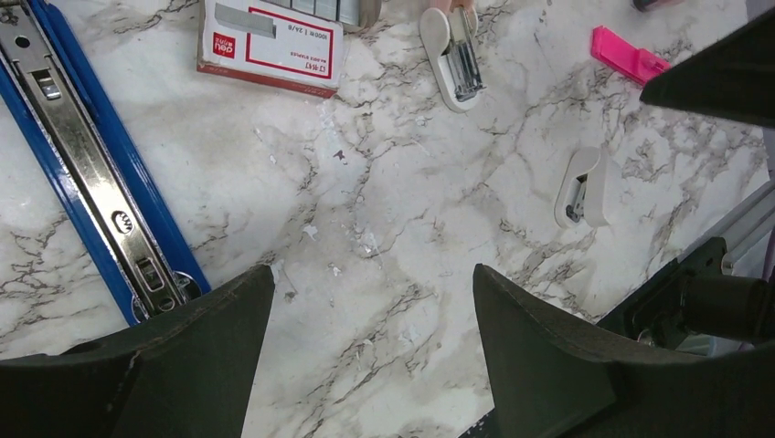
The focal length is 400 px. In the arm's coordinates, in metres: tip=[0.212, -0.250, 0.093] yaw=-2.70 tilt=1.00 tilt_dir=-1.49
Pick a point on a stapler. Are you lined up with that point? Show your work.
Stapler: at (448, 31)
Where the gripper would land, going straight down: (305, 261)
Error right in the picture ≈ 0.077 m
Error up in the picture ≈ 0.137 m
Picture right, in the arm's axes = (cos(yaw), sin(yaw)) = (cos(-2.70), sin(-2.70)) = (-0.904, -0.427)
Picture up, in the arm's axes = (-sin(yaw), cos(yaw)) = (0.427, -0.904)
Move = error right × picture right + error up × picture up = 0.077 × (-0.904, -0.427) + 0.137 × (0.427, -0.904) = (-0.011, -0.157) m
Goal = tip + move = (0.212, -0.250) + (-0.011, -0.157) = (0.201, -0.407) m
Distance to move = √((-0.011)² + (-0.157)²) = 0.157 m
Lined up (within 0.02 m)? 0.157 ≥ 0.02, so no
